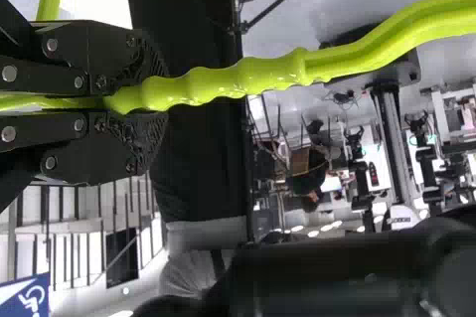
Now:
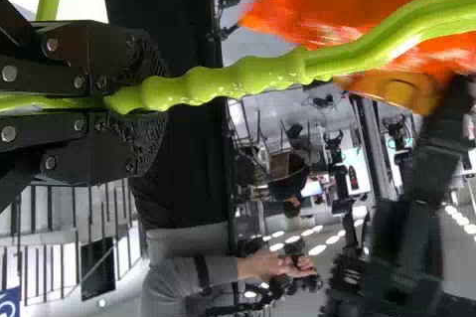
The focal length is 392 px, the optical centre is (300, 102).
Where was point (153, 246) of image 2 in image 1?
[172, 238]
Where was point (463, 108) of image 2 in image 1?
moved
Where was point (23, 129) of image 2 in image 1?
on the gripper
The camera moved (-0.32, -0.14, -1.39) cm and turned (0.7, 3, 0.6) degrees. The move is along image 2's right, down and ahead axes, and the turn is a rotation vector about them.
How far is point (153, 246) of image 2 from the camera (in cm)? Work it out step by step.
Same point in image 1: (172, 238)
Lens distortion: small
With the camera's turn undone = (172, 238) rotated by (-0.7, -3, -0.6) degrees = (150, 247)
Shift in x = 150 − 153 = -3 px, too small to triangulate
Depth ≈ 123.9 cm
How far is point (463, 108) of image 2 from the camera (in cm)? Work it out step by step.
Same point in image 1: it moved, so can't triangulate
Depth ≈ 27.2 cm
